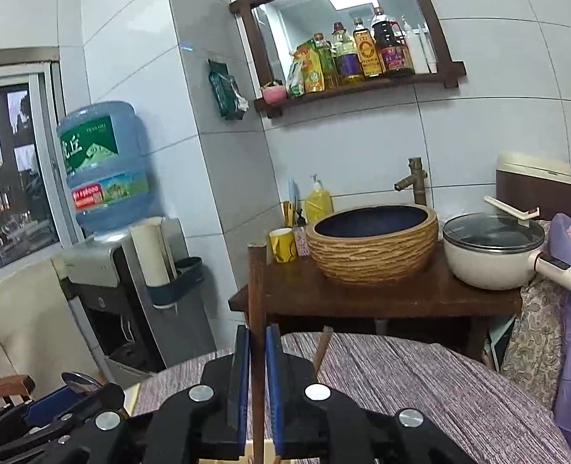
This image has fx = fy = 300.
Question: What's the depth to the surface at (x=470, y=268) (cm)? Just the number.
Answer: 58.1

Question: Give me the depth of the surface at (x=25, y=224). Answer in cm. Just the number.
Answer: 75.1

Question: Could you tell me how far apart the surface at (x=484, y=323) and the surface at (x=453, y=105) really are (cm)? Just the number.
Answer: 69.1

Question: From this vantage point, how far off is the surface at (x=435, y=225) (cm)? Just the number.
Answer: 71.9

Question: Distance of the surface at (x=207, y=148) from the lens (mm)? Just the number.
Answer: 831

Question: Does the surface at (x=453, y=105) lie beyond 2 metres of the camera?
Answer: No

